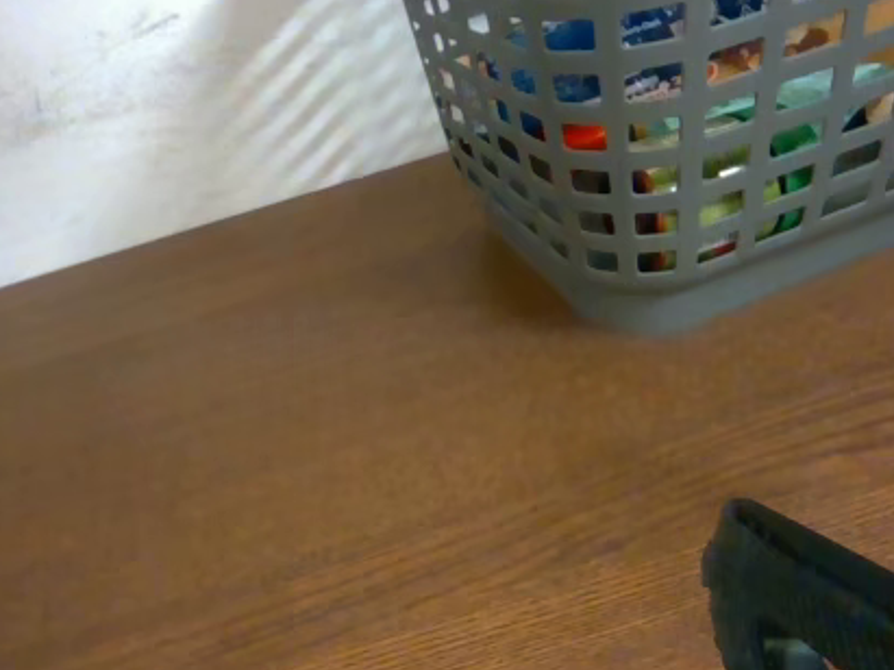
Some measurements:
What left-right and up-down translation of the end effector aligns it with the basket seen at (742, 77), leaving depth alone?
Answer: About 14.9 centimeters right and 2.7 centimeters up.
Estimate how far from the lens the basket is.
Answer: Roughly 27.6 centimeters.
